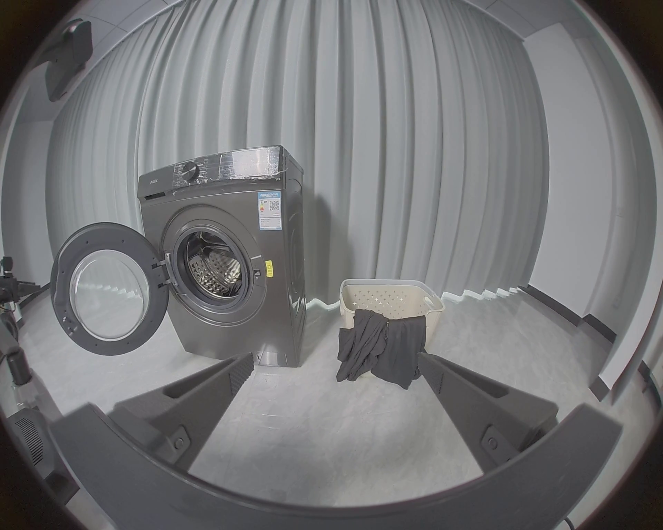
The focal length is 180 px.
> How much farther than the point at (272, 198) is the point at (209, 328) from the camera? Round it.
Roughly 6 inches farther from the camera.
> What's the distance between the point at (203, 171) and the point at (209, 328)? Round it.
They're about 24 inches apart.
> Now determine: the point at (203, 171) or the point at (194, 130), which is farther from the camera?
That would be the point at (194, 130).
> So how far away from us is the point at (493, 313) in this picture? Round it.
The depth is 41 inches.
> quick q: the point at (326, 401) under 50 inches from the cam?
yes
